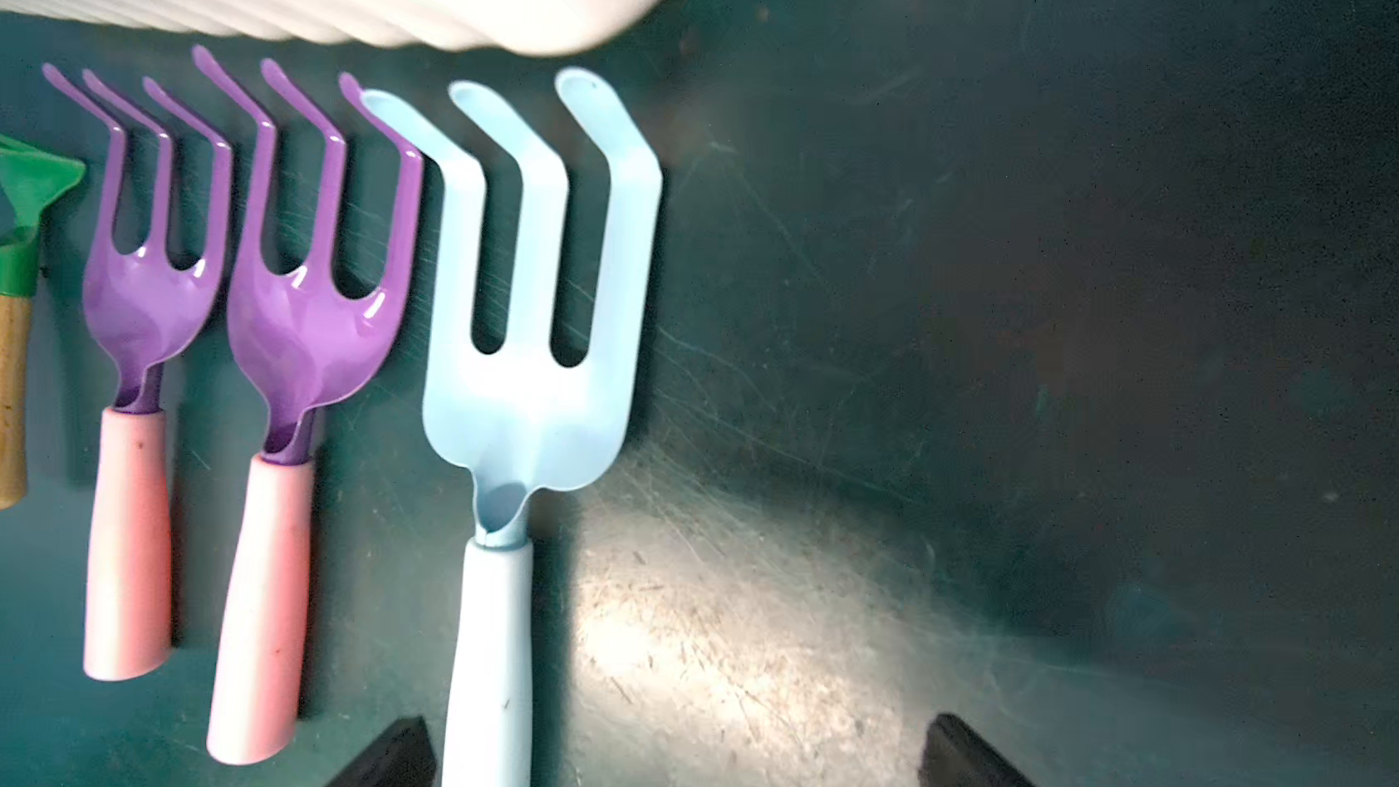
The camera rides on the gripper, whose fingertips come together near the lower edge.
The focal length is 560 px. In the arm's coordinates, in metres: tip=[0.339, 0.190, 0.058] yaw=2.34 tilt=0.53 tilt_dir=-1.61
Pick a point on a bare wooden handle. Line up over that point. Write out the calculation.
Bare wooden handle: pixel (2, 375)
Going straight down, the gripper lands at: (739, 649)
Gap right in the image ≈ -0.320 m
Gap up in the image ≈ 0.065 m
Image right, in the arm's axes = (cos(yaw), sin(yaw)) = (cos(2.34), sin(2.34)) = (-0.696, 0.718)
Image up, in the arm's axes = (-sin(yaw), cos(yaw)) = (-0.718, -0.696)
Move = gap right * image right + gap up * image up = -0.320 * (-0.696, 0.718) + 0.065 * (-0.718, -0.696) = (0.176, -0.275) m
Goal = tip + move = (0.339, 0.190) + (0.176, -0.275) = (0.515, -0.085) m
Length of the move = sqrt(0.176^2 + (-0.275)^2) = 0.326 m
Lined up before the move (within 0.02 m)? 0.326 >= 0.02, so no
